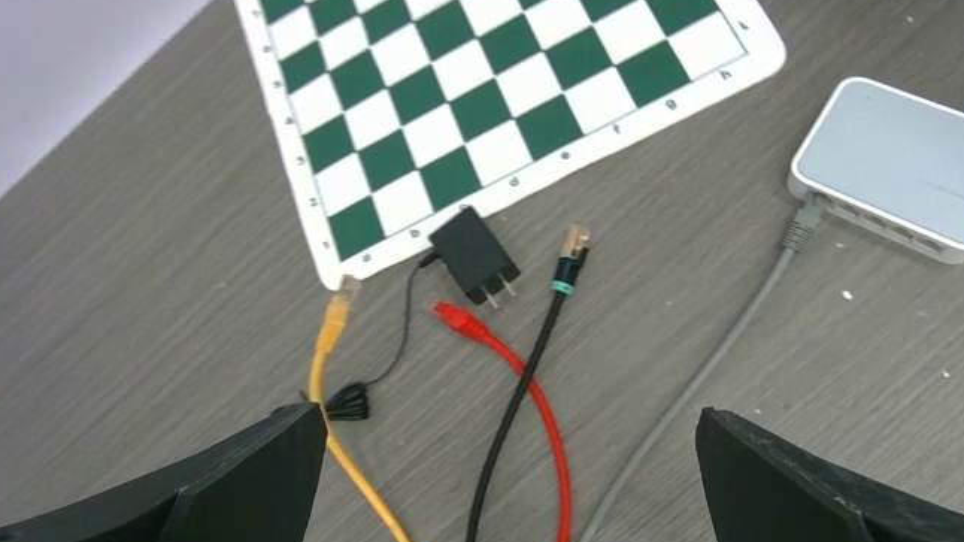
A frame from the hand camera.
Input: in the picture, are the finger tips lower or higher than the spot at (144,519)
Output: Higher
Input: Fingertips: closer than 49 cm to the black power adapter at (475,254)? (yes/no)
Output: Yes
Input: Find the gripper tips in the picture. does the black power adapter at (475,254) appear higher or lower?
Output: Higher
